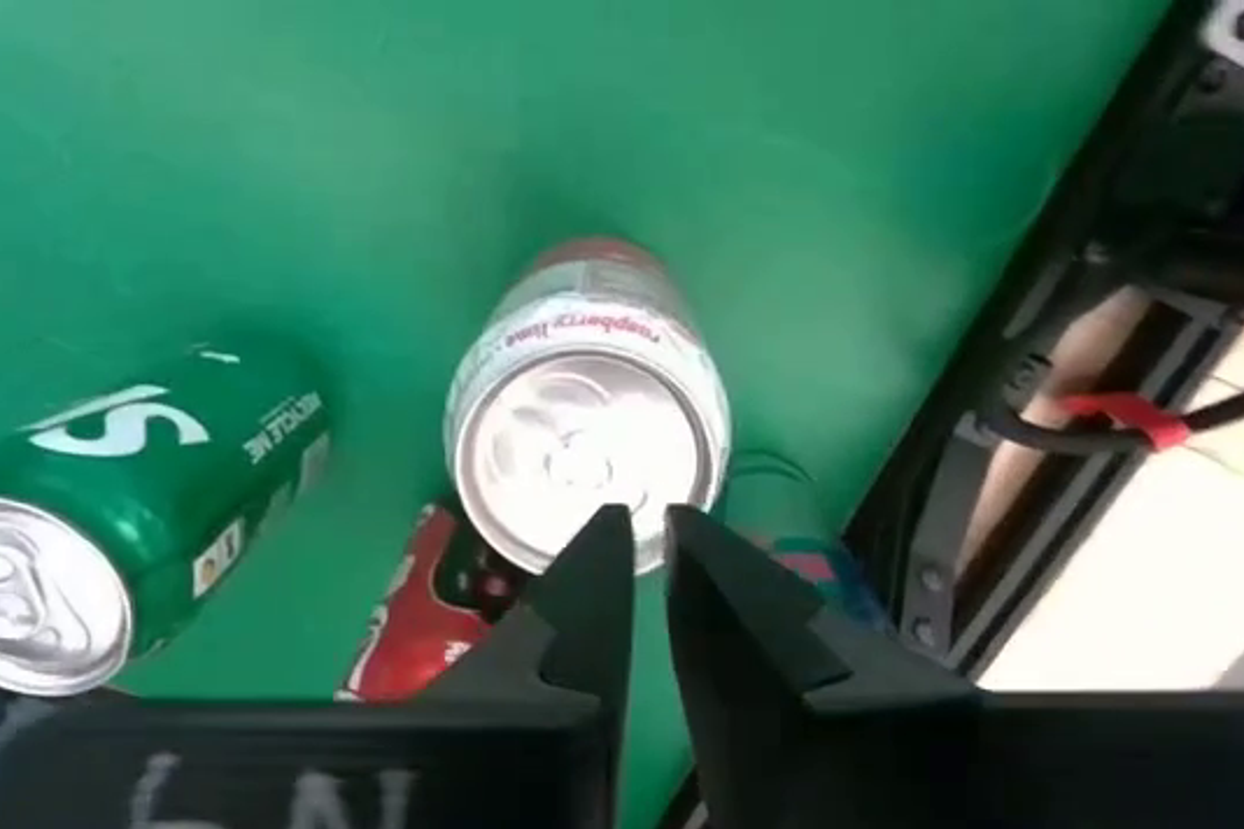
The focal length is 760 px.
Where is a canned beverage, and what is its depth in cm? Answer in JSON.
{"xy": [89, 525], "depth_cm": 16.7}
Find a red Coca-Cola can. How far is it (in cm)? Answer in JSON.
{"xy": [450, 590], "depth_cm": 21.0}
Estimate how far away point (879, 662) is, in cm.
6.3
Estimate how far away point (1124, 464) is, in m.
0.264
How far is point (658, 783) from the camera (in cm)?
34.7
